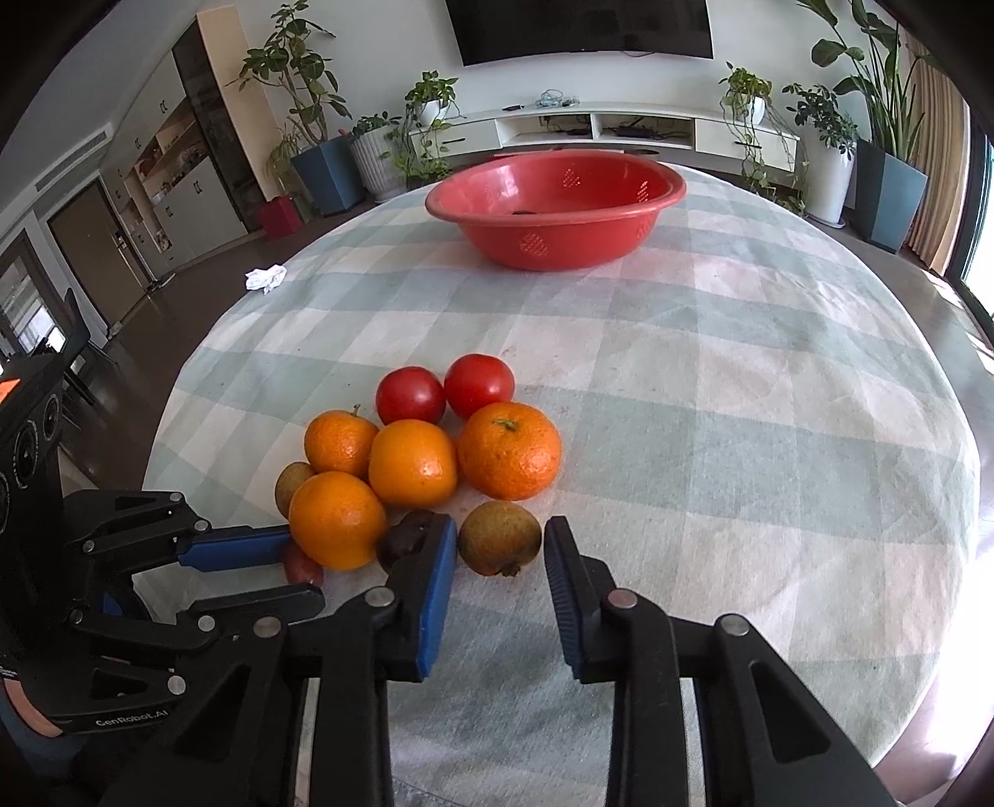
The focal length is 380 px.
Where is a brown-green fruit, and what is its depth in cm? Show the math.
Location: (498, 538)
Edge pixels: (499, 501), (499, 575)
Apparent size = 575 - 501 = 74 px
Physical size ≈ 2.5 cm
Distance from the camera = focal length × physical size / apparent size = 380 × 2.5 / 74 = 12.8 cm
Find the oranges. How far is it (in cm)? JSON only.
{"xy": [412, 461], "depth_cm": 13.7}
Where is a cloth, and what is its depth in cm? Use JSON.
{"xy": [744, 405], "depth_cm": 15.5}
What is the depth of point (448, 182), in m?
0.270
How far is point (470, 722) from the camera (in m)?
0.099
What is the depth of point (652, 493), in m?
0.141
